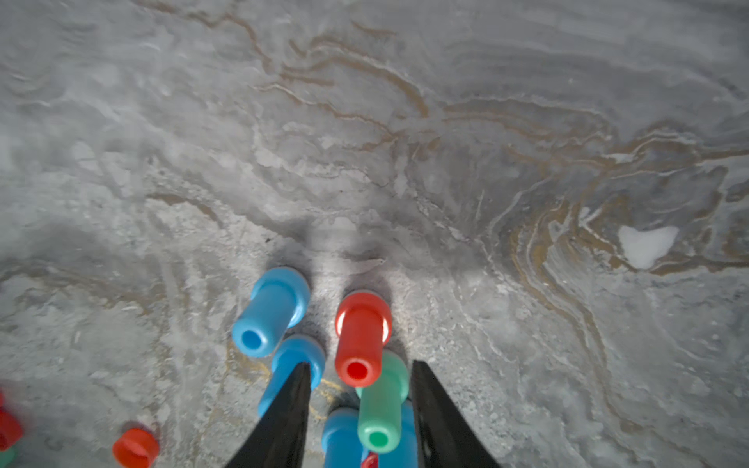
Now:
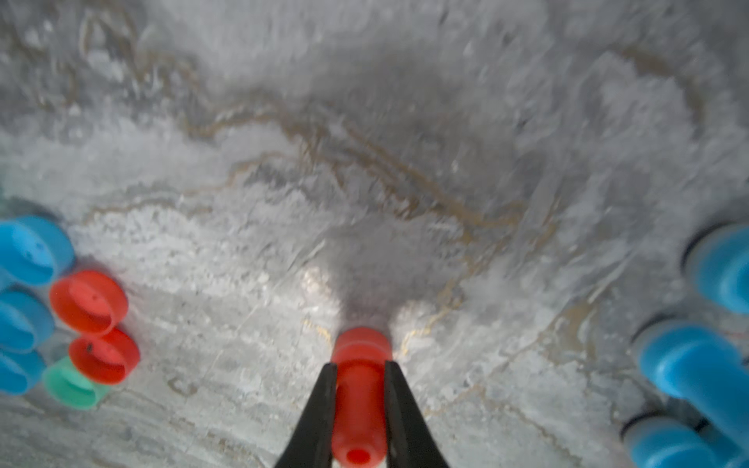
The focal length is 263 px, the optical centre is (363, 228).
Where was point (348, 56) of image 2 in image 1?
[38, 233]
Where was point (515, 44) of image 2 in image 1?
[105, 207]
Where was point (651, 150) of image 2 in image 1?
[205, 238]
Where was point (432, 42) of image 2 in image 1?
[69, 217]
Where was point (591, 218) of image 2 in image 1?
[202, 283]
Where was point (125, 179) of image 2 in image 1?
out of view
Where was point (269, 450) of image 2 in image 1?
out of view
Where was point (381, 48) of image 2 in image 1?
[50, 226]
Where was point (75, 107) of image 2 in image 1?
out of view
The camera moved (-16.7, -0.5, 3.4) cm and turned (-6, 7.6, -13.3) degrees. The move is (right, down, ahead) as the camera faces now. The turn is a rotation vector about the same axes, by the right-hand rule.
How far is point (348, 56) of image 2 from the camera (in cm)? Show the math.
Match in image 1: (38, 233)
Lens distortion: small, but non-square pixels can throw off triangulation
Estimated depth: about 7.0 cm
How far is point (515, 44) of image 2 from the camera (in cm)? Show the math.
Match in image 1: (105, 207)
Lens distortion: small, but non-square pixels can throw off triangulation
Estimated depth: about 6.7 cm
